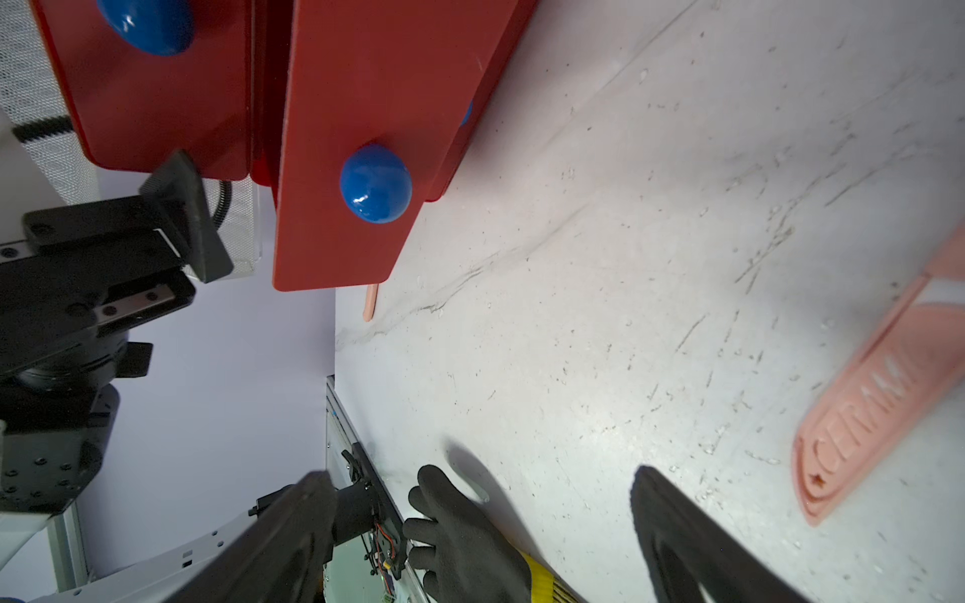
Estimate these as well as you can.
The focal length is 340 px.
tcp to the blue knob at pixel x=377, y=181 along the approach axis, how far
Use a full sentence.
The fingertips would draw level with the blue knob at pixel x=377, y=181 after a forward move of 3.6 inches.

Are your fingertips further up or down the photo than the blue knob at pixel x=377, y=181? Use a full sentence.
The fingertips are further down in the photo.

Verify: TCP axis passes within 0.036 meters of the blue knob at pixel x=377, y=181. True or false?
false

